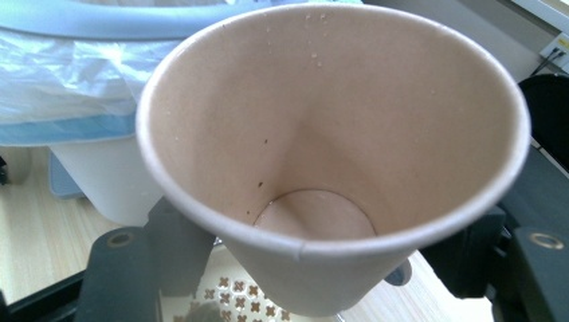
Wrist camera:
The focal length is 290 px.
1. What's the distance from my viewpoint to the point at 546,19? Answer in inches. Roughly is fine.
42 in
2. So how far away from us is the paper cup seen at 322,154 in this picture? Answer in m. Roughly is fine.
0.14 m
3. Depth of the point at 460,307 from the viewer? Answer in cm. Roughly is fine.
34 cm
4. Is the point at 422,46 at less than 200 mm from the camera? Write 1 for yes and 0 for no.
1
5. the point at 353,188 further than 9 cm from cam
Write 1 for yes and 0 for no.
1
